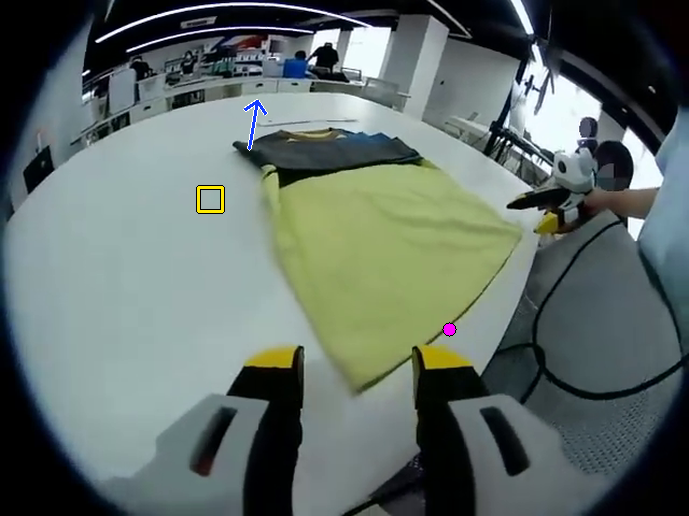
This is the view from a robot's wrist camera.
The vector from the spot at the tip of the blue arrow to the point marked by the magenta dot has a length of 90.4 cm.
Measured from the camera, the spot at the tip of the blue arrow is 65.0 cm away.
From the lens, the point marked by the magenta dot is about 16.8 cm away.
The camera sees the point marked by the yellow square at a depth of 22.2 cm.
